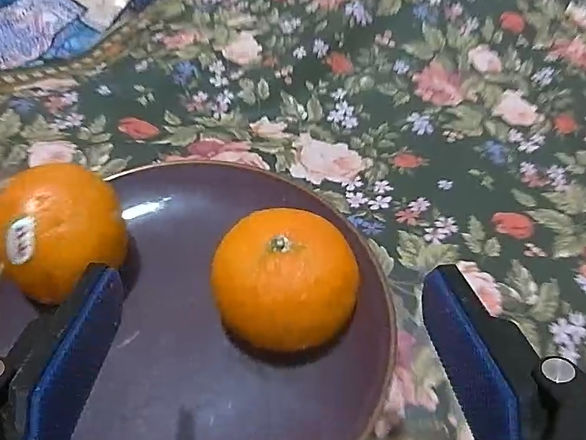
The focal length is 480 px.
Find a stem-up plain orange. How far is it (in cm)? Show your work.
Pixel: (284, 289)
Edges: (210, 275), (360, 287)
Apparent size = sqrt((360 - 210)^2 + (287 - 275)^2) = 150 px
Physical size: about 6.3 cm
Distance = focal length * physical size / apparent size = 480 * 6.3 / 150 = 20.2 cm
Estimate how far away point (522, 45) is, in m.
0.431
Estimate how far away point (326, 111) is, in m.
0.377
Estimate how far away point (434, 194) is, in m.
0.281
